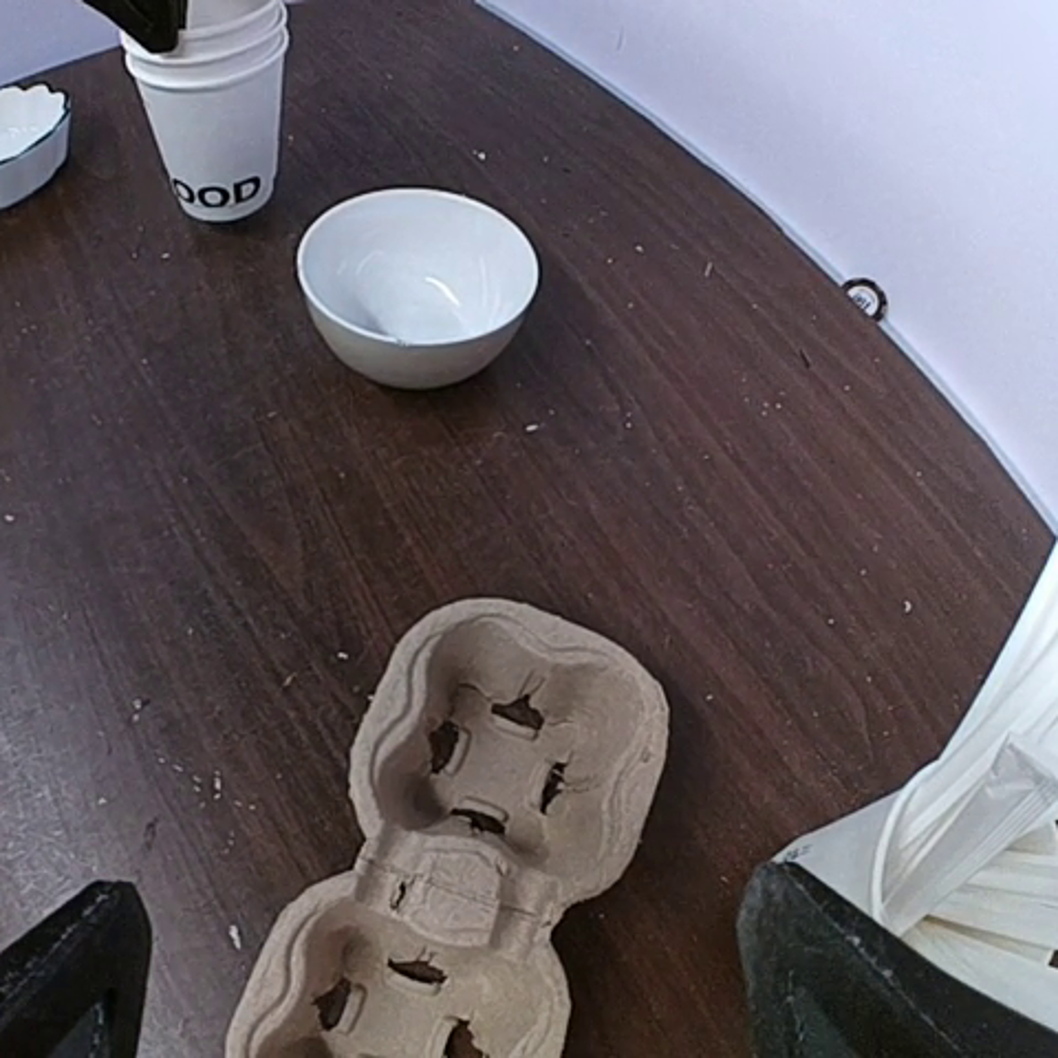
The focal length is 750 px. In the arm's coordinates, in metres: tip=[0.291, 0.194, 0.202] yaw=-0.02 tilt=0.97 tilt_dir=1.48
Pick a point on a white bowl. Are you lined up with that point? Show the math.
White bowl: at (415, 276)
Going straight down, the gripper lands at: (402, 932)
Offset right in the image ≈ 0.004 m
Offset up in the image ≈ 0.320 m
Image right, in the arm's axes = (cos(yaw), sin(yaw)) = (cos(-0.02), sin(-0.02)) = (1.000, -0.020)
Image up, in the arm's axes = (-sin(yaw), cos(yaw)) = (0.020, 1.000)
Move = offset right × image right + offset up × image up = 0.004 × (1.000, -0.020) + 0.320 × (0.020, 1.000) = (0.010, 0.320) m
Target = tip + move = (0.291, 0.194) + (0.010, 0.320) = (0.301, 0.514) m
Length of the move = √(0.010² + 0.320²) = 0.320 m
Lined up (within 0.02 m)? 0.320 ≥ 0.02, so no
